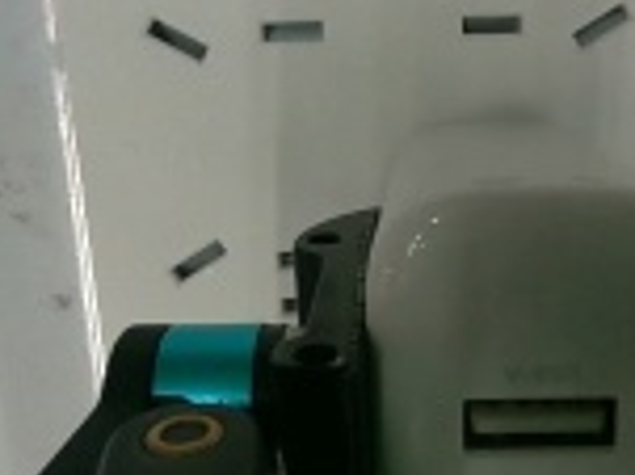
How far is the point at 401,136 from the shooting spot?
11.9 centimetres

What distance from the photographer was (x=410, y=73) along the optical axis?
0.118 meters

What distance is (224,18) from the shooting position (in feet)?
0.385

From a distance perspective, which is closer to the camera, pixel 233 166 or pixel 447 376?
pixel 447 376

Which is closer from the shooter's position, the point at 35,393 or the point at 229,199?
the point at 229,199

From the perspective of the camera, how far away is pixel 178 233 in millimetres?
123

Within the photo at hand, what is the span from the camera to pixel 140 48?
0.119 metres

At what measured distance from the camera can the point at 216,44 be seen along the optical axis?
0.387ft

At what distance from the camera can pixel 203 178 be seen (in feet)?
0.399

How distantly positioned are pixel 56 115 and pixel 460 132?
0.067m

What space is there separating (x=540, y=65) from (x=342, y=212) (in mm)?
32

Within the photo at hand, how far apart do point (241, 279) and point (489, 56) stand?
4.4 cm

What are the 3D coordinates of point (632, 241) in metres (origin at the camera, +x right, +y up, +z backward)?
(0.026, 0.000, -0.074)

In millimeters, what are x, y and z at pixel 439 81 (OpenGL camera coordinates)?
(16, 20, -118)

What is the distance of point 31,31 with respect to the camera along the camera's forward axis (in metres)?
0.146

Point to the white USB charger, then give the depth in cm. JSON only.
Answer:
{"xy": [536, 435], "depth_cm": 7.8}

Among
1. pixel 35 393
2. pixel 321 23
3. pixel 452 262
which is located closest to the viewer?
pixel 452 262

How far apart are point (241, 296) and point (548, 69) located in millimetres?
50
